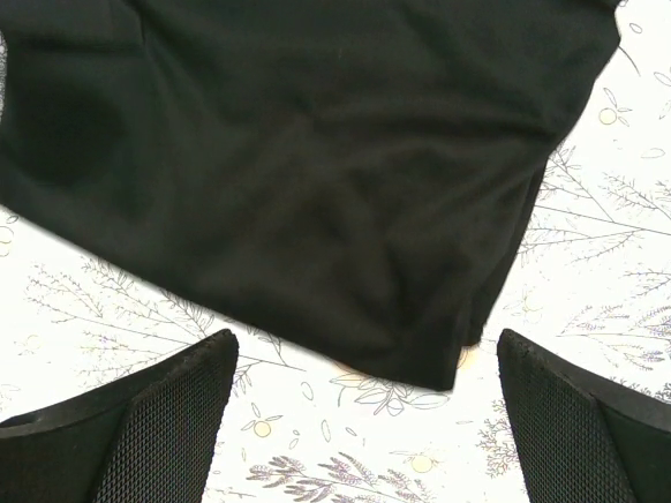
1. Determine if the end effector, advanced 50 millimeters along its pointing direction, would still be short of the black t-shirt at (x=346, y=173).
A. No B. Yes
B. Yes
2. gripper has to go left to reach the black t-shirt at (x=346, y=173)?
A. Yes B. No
A. Yes
